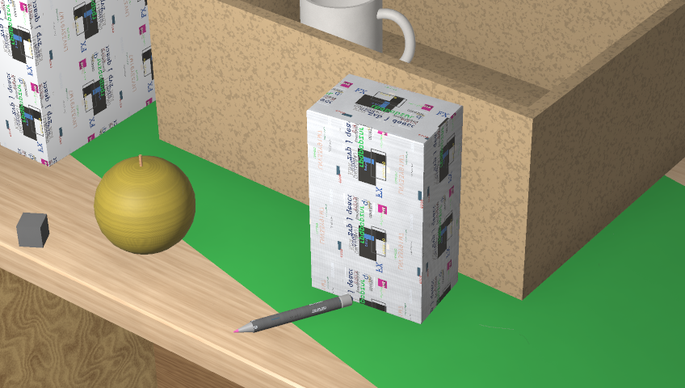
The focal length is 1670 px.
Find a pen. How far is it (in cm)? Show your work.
Position in the image: (296, 314)
Opposite edges: (233, 332), (351, 299)
Apparent size = √((351 - 233)² + (332 - 299)²) = 123 px
Physical size ≈ 9.9 cm
Distance from the camera = focal length · physical size / apparent size = 1670 · 9.9 / 123 = 134.4 cm
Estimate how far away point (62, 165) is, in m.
1.509
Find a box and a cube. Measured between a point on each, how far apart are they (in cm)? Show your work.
Box: at (384, 196), depth ≈ 126.1 cm
Cube: at (32, 229), depth ≈ 139.4 cm
Difference across the image ≈ 29.2 cm
Depth difference = 139.4 - 126.1 = 13.3 cm
Straight-line distance = √(difference across the image² + depth difference²) = √(29.2² + 13.3²) = 32.1 cm
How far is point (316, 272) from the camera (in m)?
1.342
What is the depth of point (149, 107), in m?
1.591
